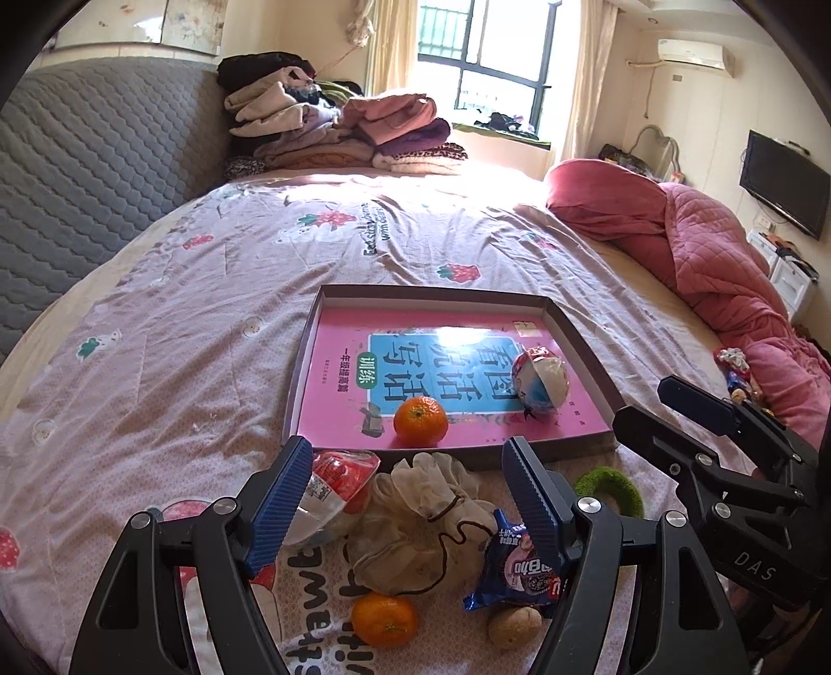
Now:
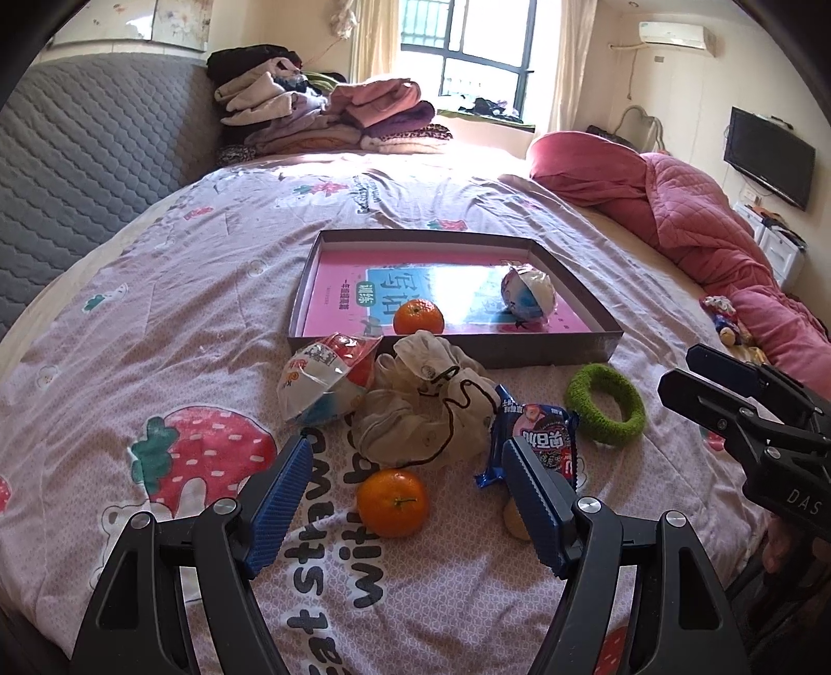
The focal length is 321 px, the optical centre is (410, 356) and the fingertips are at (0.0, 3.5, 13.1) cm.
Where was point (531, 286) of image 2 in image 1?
[543, 378]
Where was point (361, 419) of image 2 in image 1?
[356, 541]
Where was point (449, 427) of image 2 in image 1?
[442, 565]
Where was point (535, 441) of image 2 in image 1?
[527, 568]
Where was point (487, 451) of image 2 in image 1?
[479, 575]
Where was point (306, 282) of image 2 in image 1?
[302, 358]
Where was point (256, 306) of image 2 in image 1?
[251, 378]
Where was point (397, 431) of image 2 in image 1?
[391, 561]
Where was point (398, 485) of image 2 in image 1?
[390, 613]
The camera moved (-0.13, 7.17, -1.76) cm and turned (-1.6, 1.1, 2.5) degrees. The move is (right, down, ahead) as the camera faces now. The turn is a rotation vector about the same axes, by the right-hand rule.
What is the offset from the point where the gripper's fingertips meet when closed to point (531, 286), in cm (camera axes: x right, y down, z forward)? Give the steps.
Same point in image 1: (543, 378)
Lens distortion: too large to triangulate
Depth ~ 27.7 cm
Right of the camera ~ 11.1 cm
Down from the camera ~ -6.4 cm
Offset = (right, down, depth) - fingertips = (11.1, -6.4, 27.7) - (0.0, 3.5, 13.1) = (11.1, -9.9, 14.6) cm
Between the fingers? no
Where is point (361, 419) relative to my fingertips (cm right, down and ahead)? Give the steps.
Same point in image 1: (356, 541)
Lens distortion: too large to triangulate
Depth ~ 19.2 cm
Right of the camera = (x - centre x) * depth / focal length = (361 - 410) * 19.2 / 321 = -2.9 cm
Down from the camera = (y - centre y) * depth / focal length = (419 - 356) * 19.2 / 321 = 3.8 cm
Offset = (right, down, depth) - fingertips = (-2.9, 3.8, 19.2) - (0.0, 3.5, 13.1) = (-2.9, 0.3, 6.1) cm
Between the fingers? no
